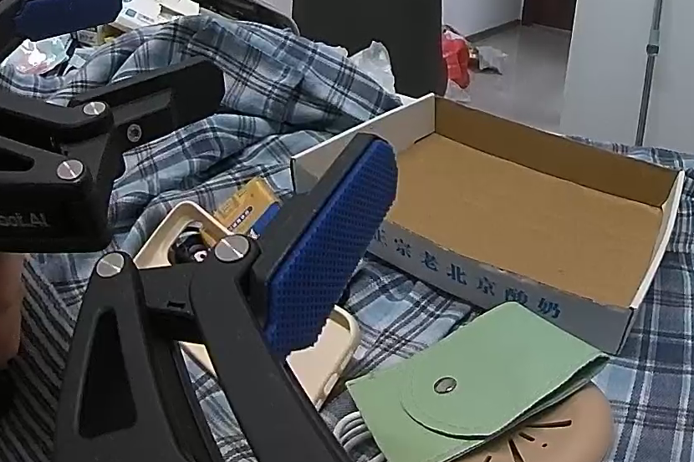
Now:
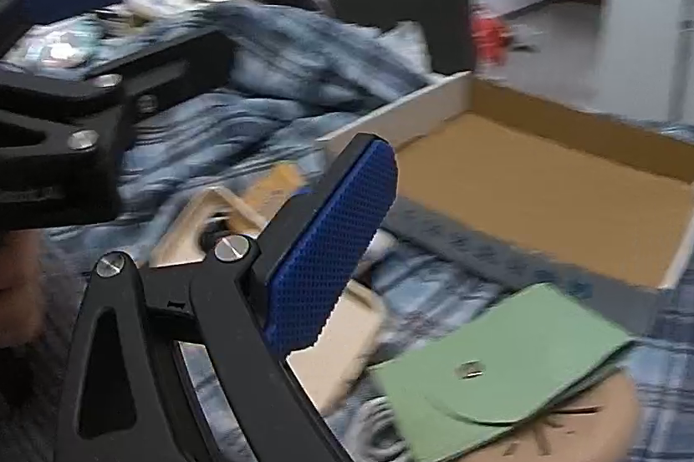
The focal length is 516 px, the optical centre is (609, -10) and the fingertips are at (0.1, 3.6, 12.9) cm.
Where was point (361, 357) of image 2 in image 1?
[336, 372]
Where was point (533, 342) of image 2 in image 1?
[505, 359]
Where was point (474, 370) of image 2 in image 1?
[447, 385]
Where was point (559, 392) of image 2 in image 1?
[532, 406]
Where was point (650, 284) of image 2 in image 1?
[619, 303]
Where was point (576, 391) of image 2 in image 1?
[548, 405]
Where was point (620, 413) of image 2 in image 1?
[592, 428]
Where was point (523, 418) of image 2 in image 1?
[498, 432]
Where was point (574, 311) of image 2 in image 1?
[544, 328]
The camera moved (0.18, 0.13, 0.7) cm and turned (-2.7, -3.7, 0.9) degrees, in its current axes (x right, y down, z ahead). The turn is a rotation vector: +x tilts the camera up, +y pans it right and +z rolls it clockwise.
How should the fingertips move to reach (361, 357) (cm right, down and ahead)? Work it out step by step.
Same point in image 1: (336, 372)
Lens distortion: too large to triangulate
Depth ≈ 16.5 cm
Right of the camera ≈ -11.0 cm
Down from the camera ≈ 16.3 cm
Offset = (right, down, depth) − fingertips = (-11.0, 16.3, 16.5) − (0.1, 3.6, 12.9) = (-11.1, 12.7, 3.6) cm
Would the fingertips close on that exact spot? no
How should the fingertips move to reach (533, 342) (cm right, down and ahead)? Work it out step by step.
Same point in image 1: (505, 359)
Lens distortion: too large to triangulate
Depth ≈ 16.6 cm
Right of the camera ≈ -3.0 cm
Down from the camera ≈ 13.9 cm
Offset = (right, down, depth) − fingertips = (-3.0, 13.9, 16.6) − (0.1, 3.6, 12.9) = (-3.1, 10.3, 3.7) cm
Would the fingertips close on that exact spot? no
